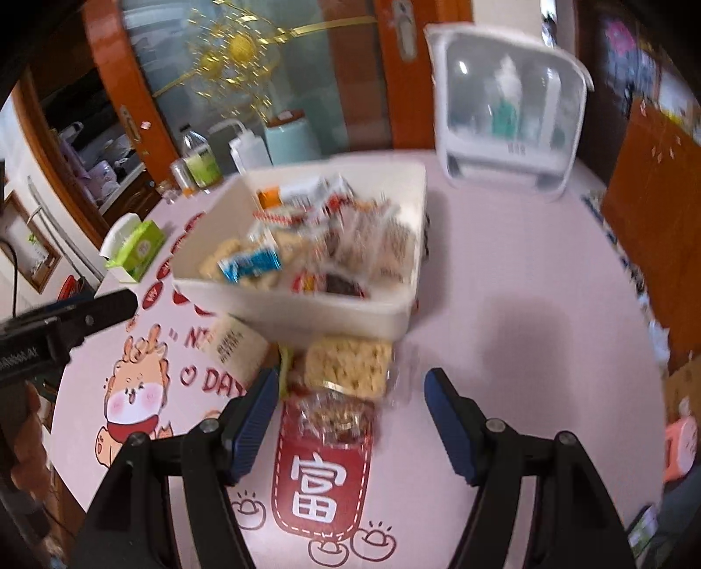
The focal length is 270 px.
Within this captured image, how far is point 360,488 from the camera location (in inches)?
8.13

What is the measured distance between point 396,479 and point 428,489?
3.2cm

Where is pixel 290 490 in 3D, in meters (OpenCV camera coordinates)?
(-0.060, 0.187, 0.212)

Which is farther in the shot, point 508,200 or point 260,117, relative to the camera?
point 260,117

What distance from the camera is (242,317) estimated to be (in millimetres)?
325

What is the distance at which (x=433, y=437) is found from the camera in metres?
0.223

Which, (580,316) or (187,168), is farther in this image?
(187,168)

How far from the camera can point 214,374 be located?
0.974 feet

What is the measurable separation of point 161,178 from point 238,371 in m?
0.802

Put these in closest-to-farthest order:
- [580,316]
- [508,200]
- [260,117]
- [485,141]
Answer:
[580,316] → [485,141] → [508,200] → [260,117]

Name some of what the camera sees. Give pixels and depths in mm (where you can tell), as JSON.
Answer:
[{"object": "pink printed cloth", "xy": [504, 333], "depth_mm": 269}, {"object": "cream packet", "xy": [237, 346], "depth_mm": 288}, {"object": "clear nut bar pack", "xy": [338, 416]}, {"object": "yellow cracker pack", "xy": [346, 366], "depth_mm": 252}]

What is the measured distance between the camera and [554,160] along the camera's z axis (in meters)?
0.302

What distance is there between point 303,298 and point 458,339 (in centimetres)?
17.1

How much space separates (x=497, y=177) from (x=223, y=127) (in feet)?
2.193

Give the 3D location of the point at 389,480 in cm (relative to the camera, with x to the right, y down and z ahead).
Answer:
(3.5, 16.7, 20.7)

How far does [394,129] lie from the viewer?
1.701ft

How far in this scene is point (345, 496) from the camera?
0.668ft

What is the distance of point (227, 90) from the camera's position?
1.470 ft
